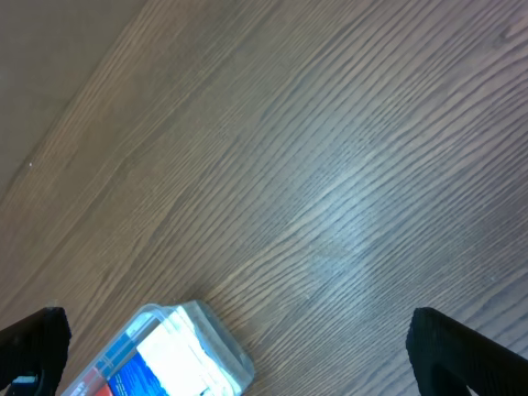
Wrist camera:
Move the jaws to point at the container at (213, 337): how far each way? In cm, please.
left: 2.3 cm and down: 23.5 cm
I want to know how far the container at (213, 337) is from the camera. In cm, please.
39.5 cm
